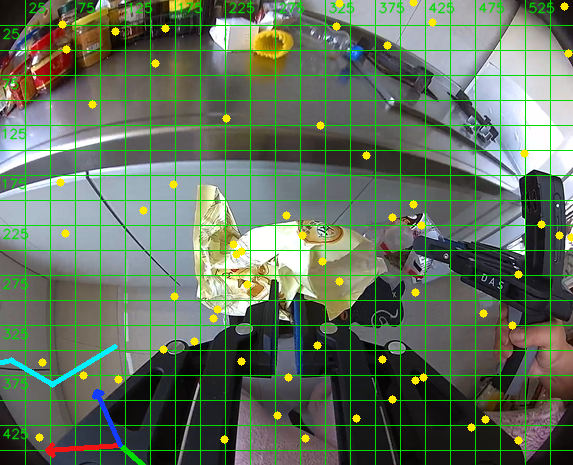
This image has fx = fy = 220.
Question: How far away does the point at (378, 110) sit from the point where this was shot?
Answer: Approx. 231 mm

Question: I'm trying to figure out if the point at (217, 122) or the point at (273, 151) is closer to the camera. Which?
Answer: The point at (217, 122)

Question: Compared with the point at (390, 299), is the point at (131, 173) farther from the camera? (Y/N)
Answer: N

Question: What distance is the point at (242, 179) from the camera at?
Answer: Approx. 246 mm

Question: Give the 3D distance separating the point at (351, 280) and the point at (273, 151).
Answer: Approx. 125 mm

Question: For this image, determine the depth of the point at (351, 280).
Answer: Approx. 116 mm

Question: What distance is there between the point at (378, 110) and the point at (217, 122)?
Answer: Approx. 198 mm

